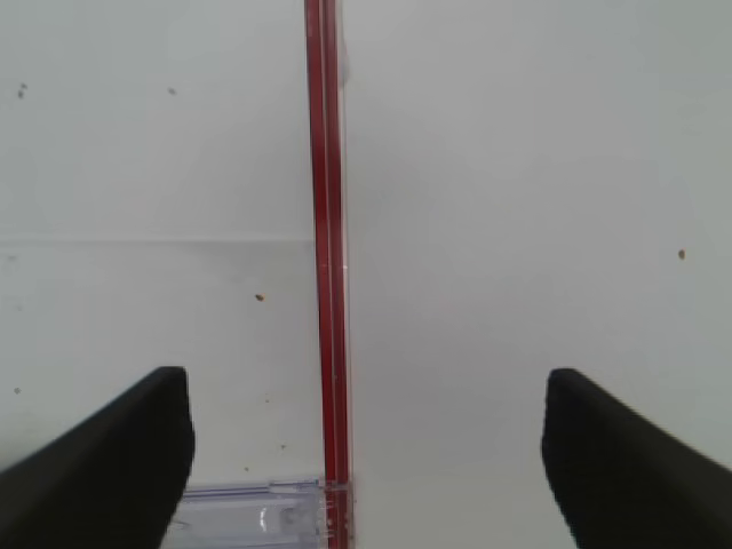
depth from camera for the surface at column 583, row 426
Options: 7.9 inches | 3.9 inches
3.9 inches
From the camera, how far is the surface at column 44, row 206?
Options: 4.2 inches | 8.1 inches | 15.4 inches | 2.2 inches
8.1 inches
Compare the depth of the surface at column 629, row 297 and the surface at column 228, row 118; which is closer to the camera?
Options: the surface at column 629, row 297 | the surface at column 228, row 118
the surface at column 228, row 118
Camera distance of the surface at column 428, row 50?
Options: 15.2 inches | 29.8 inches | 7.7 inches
7.7 inches
